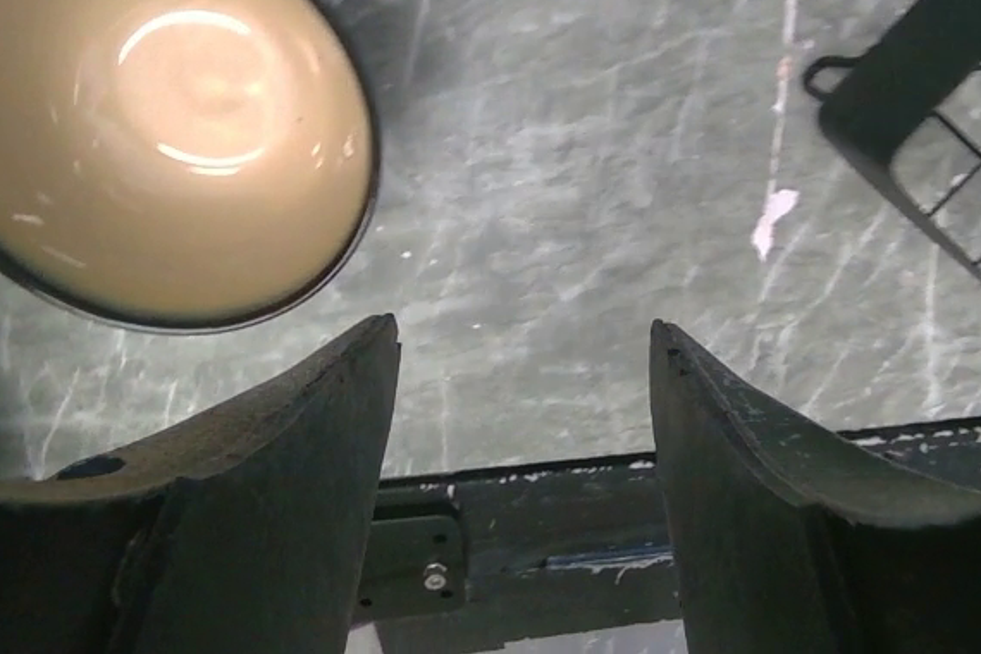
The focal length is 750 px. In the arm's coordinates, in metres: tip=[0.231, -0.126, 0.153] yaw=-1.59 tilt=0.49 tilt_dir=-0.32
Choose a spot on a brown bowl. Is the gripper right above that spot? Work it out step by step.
Brown bowl: pixel (136, 117)
Where the gripper would land: (480, 136)
Gap right in the picture ≈ -0.117 m
Gap up in the picture ≈ 0.013 m
Picture right, in the arm's axes = (cos(yaw), sin(yaw)) = (cos(-1.59), sin(-1.59)) = (-0.019, -1.000)
Picture up, in the arm's axes = (-sin(yaw), cos(yaw)) = (1.000, -0.019)
Move = gap right × picture right + gap up × picture up = -0.117 × (-0.019, -1.000) + 0.013 × (1.000, -0.019) = (0.015, 0.117) m
Goal = tip + move = (0.231, -0.126) + (0.015, 0.117) = (0.246, -0.009) m
Length of the move = √(0.015² + 0.117²) = 0.118 m
Lined up (within 0.02 m)? 0.118 ≥ 0.02, so no
